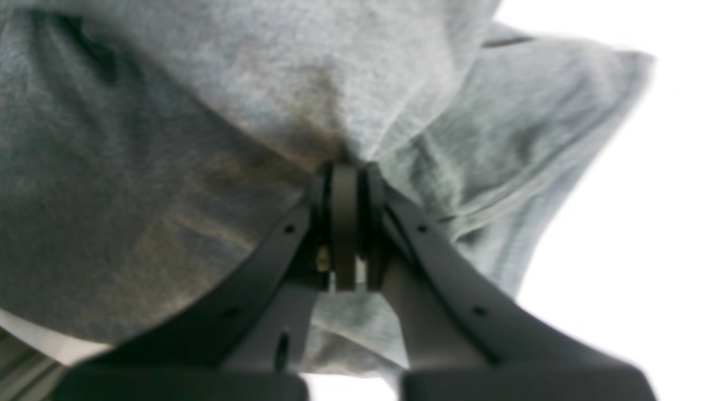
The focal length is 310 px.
How far is the spot at pixel (635, 242) from me, looking through this camera (cm)? Around 18.8 cm.
what is distance of the spot at pixel (638, 184) to the camera
In cm, please. Around 18.2 cm.
Estimate how far the spot at pixel (638, 184) lies from the spot at pixel (467, 296) in the physical scene. In cm, please. Around 19.1 cm.
how far away is the spot at pixel (657, 162) from the camera in this shot
In cm, please. Around 18.0 cm.
Please give distance of the spot at pixel (208, 319) from the spot at pixel (644, 285). In cm, please. Around 25.1 cm.
Is the spot at pixel (644, 285) in front of the spot at pixel (467, 296), as seen from the camera? No.
